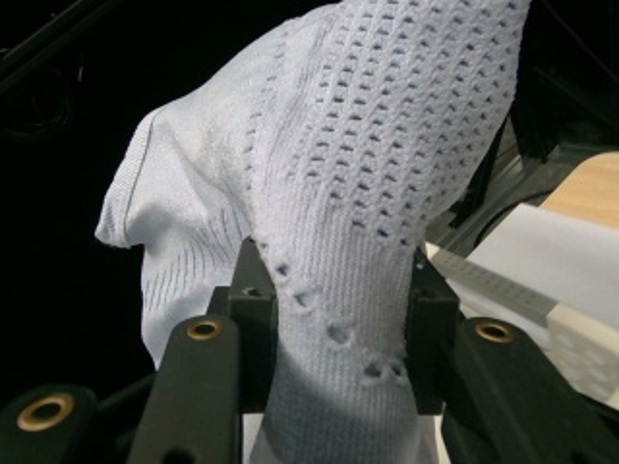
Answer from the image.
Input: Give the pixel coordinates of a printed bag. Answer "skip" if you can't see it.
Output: skip
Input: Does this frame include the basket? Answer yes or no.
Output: No.
